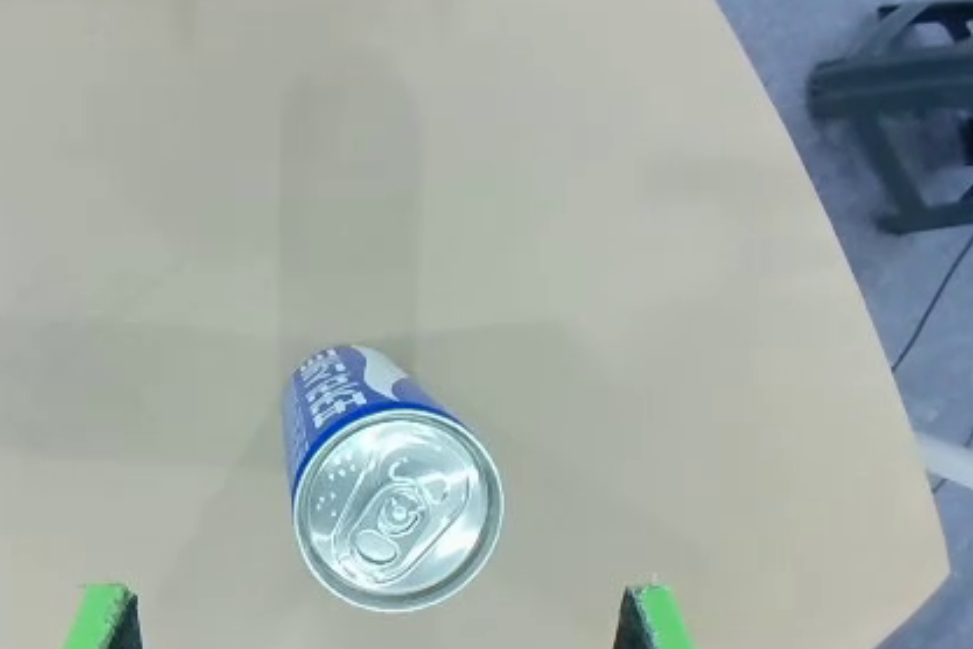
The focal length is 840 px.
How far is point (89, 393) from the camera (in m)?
0.32
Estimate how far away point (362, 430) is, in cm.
20.2
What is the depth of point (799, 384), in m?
0.36
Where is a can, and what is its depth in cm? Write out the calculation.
Location: (397, 491)
Endpoints: (304, 554), (446, 412)
Apparent span = √((446 − 304)² + (554 − 412)²) = 201 px
Actual span ≈ 5.0 cm
Depth = focal length × actual span ÷ apparent span = 840 × 5.0 ÷ 201 = 20.9 cm
